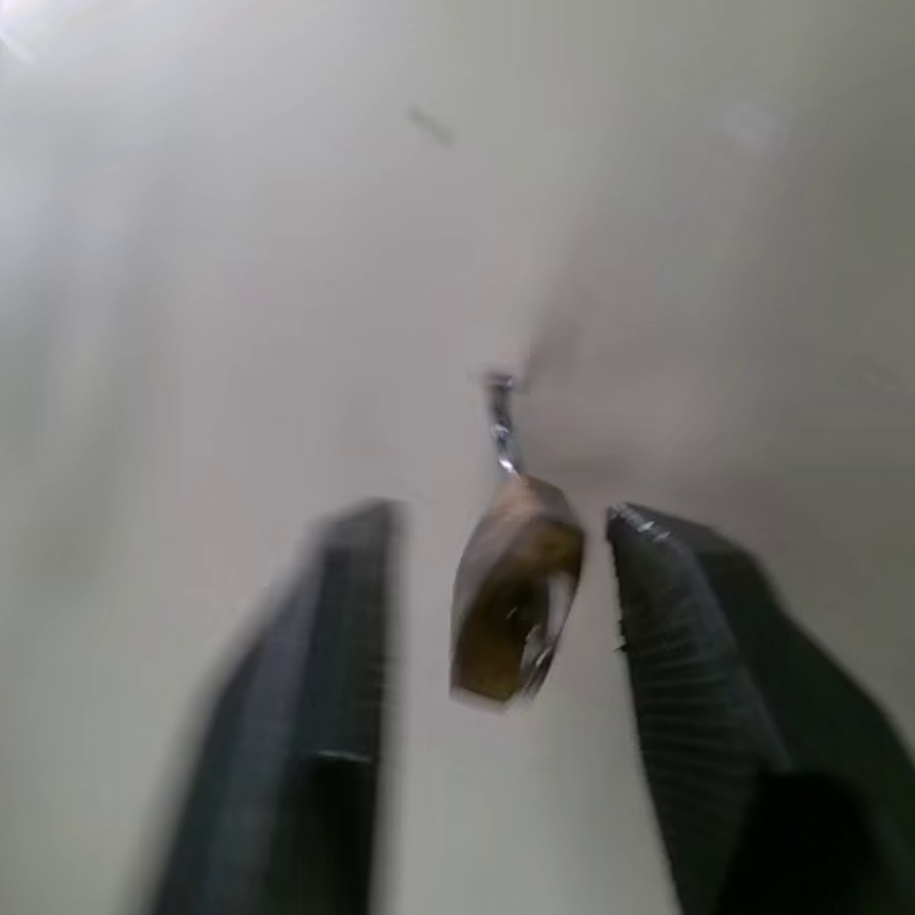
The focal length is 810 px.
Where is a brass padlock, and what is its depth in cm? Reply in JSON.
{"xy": [524, 555], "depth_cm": 9.2}
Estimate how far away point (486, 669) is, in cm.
9.3
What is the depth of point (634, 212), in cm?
12.1
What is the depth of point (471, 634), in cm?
9.3
